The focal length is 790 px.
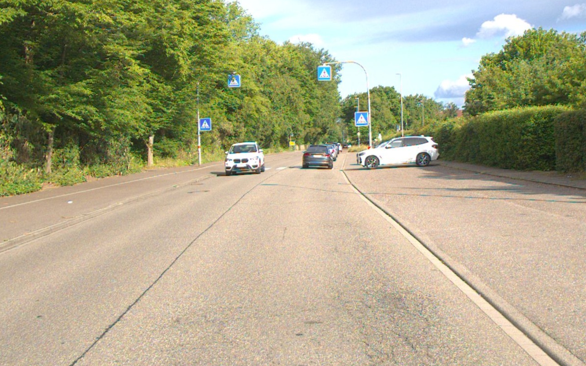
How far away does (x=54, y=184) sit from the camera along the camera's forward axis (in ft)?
96.2

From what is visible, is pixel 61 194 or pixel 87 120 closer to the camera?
pixel 61 194

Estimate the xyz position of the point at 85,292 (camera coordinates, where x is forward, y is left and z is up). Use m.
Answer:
(8.25, 2.14, -1.08)

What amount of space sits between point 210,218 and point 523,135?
18.2 metres

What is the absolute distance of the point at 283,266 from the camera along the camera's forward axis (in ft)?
31.4

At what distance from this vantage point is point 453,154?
159ft

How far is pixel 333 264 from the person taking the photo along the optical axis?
9520mm

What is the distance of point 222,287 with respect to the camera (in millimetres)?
8229

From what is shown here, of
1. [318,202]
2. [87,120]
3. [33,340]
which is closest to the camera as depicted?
[33,340]

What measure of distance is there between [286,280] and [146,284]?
4.93ft

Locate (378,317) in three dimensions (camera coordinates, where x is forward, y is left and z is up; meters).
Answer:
(6.79, -0.73, -1.09)

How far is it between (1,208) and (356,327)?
14593 millimetres

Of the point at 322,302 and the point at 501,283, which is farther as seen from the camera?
the point at 501,283

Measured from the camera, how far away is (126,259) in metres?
10.5

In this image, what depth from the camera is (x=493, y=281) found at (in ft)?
27.2

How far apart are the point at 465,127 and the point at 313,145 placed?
956cm

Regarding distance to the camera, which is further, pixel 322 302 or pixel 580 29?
pixel 580 29

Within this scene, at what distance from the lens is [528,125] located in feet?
99.4

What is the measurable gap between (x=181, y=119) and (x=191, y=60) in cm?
718

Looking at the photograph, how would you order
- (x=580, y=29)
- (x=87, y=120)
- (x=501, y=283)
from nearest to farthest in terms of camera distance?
(x=501, y=283)
(x=87, y=120)
(x=580, y=29)

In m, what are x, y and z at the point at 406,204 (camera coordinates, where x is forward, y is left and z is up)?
(17.66, -2.53, -0.46)

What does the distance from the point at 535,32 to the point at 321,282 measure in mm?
61586

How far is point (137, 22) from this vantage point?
38937 millimetres
